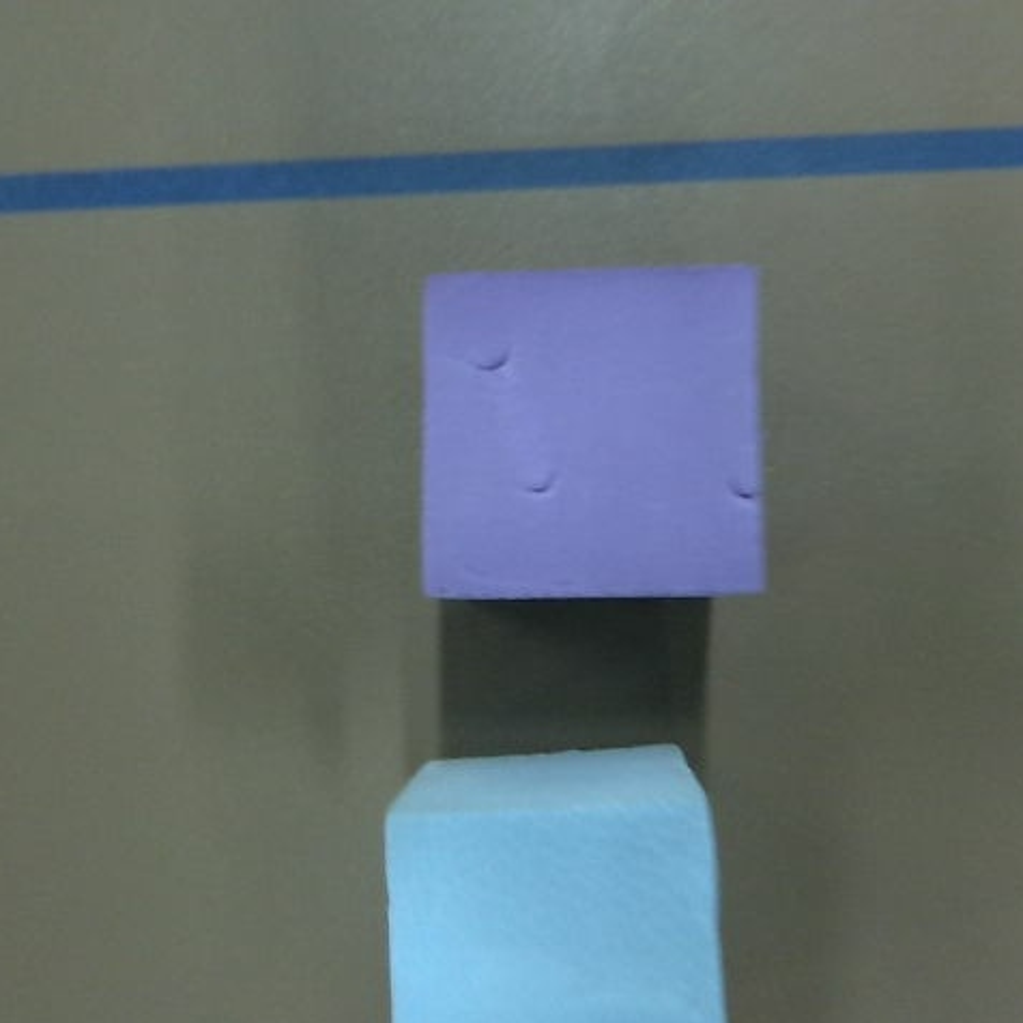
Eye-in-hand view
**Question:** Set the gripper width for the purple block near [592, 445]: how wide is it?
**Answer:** 6.0 centimetres.

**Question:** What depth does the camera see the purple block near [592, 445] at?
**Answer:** 17.9 centimetres.

